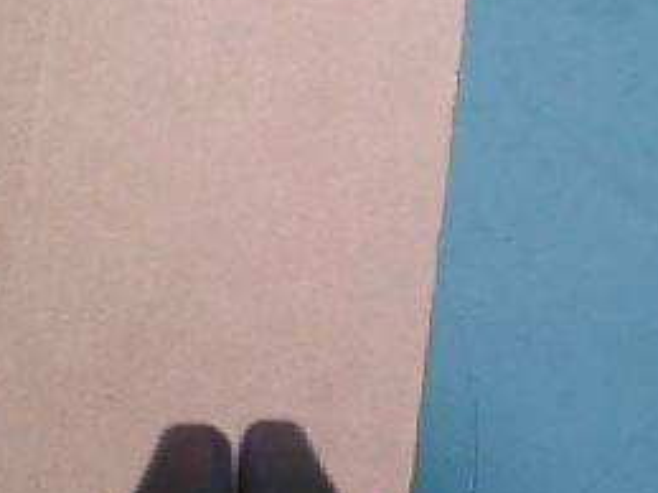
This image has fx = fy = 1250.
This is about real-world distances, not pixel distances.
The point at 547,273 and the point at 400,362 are 40 mm apart.
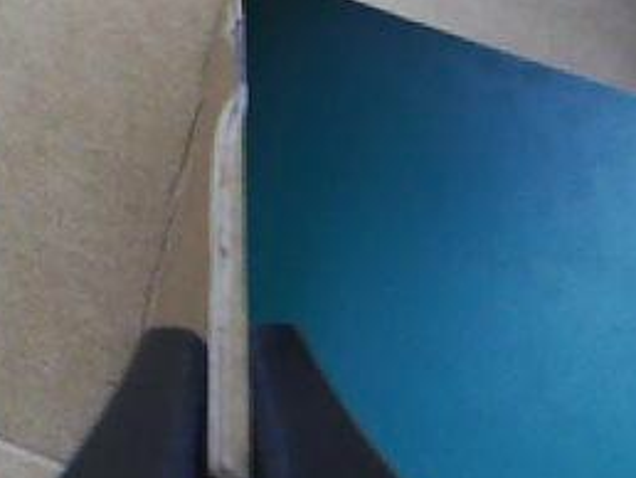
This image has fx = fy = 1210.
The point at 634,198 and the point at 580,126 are 16 mm apart.
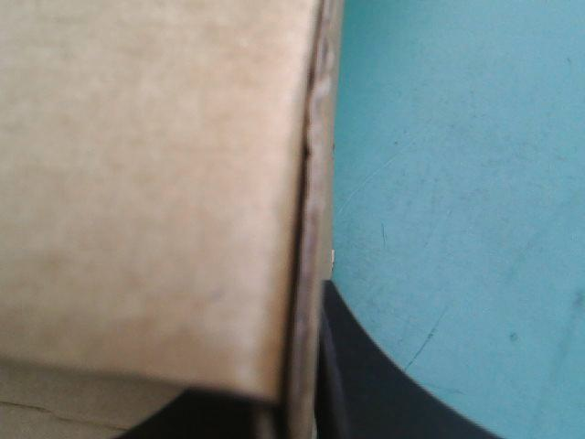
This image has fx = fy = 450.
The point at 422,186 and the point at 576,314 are 91 mm apart.
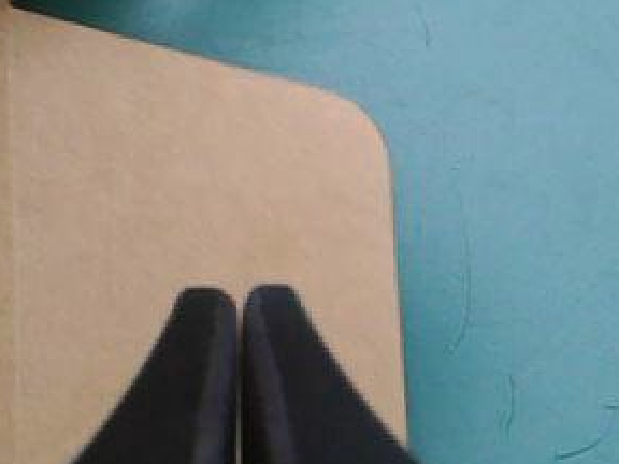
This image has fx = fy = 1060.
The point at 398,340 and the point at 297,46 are 84 mm apart.
